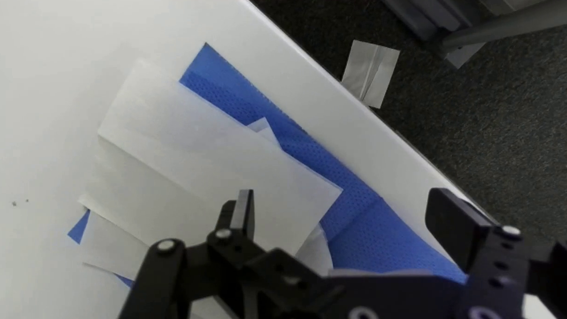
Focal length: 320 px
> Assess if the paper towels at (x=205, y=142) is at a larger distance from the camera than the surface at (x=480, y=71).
No.
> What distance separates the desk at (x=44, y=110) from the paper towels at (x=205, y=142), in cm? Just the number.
16.9
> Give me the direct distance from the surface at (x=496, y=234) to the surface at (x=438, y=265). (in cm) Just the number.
17.7
